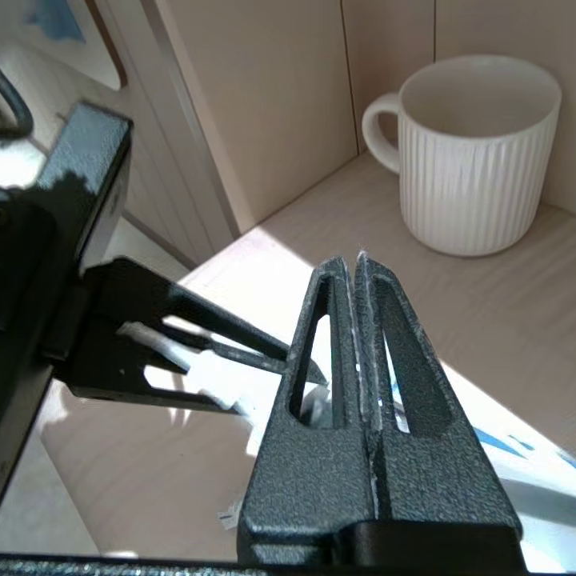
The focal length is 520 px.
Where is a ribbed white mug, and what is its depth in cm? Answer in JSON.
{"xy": [473, 151], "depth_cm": 27.5}
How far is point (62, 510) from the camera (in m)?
1.055
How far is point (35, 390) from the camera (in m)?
0.123
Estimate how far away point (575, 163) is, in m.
0.321
